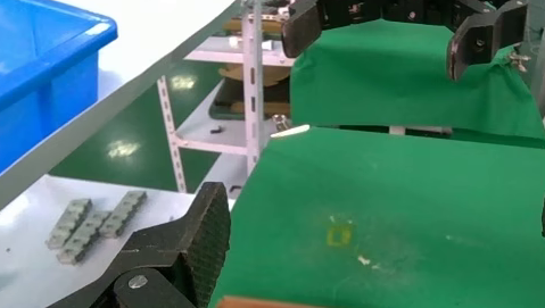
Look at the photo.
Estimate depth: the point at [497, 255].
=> About 625 millimeters
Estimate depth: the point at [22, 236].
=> About 871 millimeters
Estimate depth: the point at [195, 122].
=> About 1864 millimeters
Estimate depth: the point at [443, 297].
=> About 574 millimeters
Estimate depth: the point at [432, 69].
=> About 1309 millimeters
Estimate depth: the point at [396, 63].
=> About 1335 millimeters
